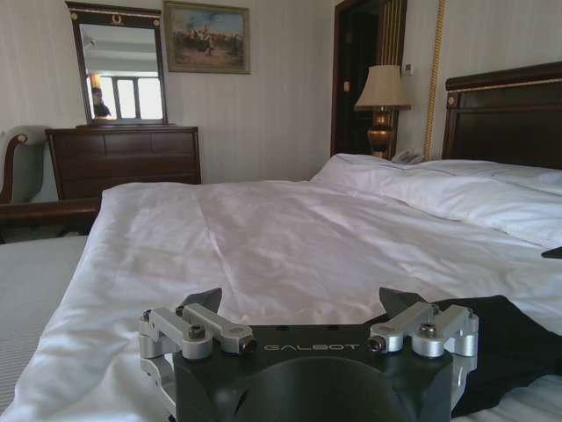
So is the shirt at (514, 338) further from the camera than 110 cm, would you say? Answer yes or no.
No.
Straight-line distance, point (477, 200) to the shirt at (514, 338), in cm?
62.7 cm.
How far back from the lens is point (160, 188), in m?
1.509 m.
